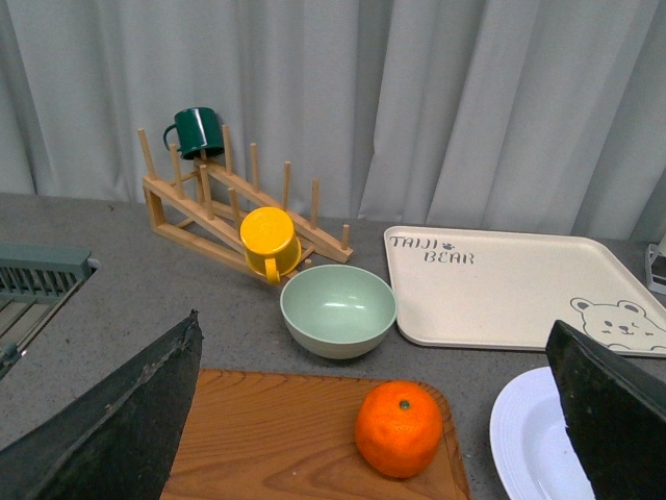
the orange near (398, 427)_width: 69 millimeters
